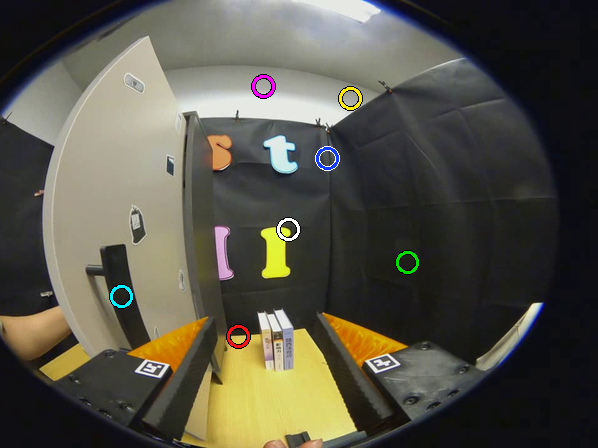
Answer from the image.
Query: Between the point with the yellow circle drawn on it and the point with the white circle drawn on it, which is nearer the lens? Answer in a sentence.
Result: The point with the white circle drawn on it.
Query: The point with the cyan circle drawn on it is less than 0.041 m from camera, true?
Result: no
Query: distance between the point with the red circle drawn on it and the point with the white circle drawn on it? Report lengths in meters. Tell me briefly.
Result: Straight line: 0.63 m.
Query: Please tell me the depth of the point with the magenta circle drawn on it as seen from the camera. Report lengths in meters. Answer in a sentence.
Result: That's 1.04 m.
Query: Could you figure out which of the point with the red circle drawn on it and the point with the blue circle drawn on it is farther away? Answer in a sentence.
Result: The point with the blue circle drawn on it lies farther out.
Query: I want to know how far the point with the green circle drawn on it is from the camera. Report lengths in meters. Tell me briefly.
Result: Roughly 0.67 m from the viewpoint.
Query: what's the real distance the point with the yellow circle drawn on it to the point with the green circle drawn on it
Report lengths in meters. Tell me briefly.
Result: roughly 1.45 m
